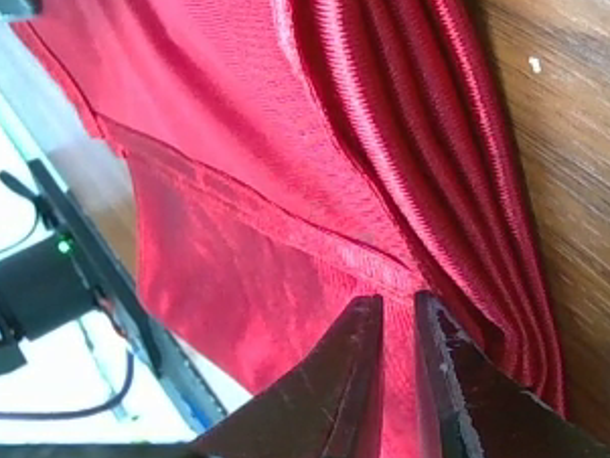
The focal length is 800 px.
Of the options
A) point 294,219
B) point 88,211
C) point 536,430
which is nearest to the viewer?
point 536,430

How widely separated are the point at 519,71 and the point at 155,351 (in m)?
0.496

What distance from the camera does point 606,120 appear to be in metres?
0.090

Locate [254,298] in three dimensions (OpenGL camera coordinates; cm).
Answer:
(-1.4, -2.0, -23.4)

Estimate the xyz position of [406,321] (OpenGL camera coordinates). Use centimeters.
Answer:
(1.9, -1.7, -14.6)

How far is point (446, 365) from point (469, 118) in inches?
1.36

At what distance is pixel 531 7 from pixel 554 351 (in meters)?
0.055

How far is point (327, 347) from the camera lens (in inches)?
4.52

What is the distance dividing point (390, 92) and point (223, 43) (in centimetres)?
5.5

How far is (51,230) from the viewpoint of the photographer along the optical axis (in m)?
0.638

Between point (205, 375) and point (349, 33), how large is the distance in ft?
1.233

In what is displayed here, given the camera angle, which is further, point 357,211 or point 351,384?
point 357,211

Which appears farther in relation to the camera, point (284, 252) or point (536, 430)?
point (284, 252)

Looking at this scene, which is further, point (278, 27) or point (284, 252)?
point (284, 252)

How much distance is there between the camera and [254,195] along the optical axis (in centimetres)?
19.0

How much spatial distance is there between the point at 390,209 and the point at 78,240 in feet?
1.623

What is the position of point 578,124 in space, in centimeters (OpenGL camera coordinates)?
(3.4, 1.3, -9.5)

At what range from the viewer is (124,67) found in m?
0.249

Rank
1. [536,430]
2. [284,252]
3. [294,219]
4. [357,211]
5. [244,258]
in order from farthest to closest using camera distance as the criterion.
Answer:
[244,258] > [284,252] > [294,219] > [357,211] > [536,430]

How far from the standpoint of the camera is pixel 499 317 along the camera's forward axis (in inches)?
4.63

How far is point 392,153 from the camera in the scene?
11.2 centimetres

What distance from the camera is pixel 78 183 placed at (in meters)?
0.541

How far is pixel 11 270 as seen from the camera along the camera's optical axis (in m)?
0.568
